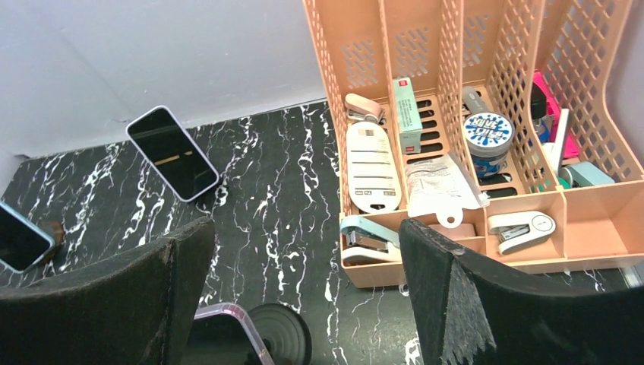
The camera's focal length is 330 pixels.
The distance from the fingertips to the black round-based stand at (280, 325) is 32.8 cm.
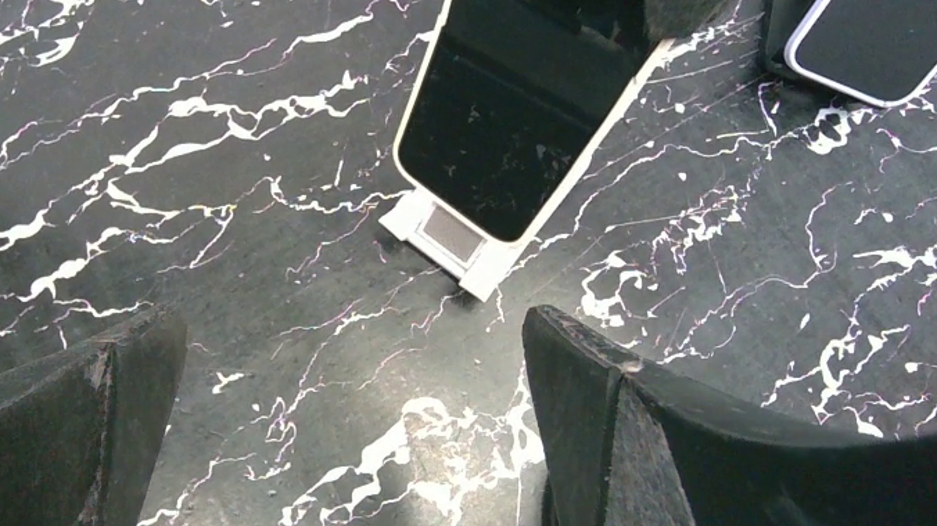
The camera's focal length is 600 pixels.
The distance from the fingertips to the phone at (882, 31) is 36.7 cm.
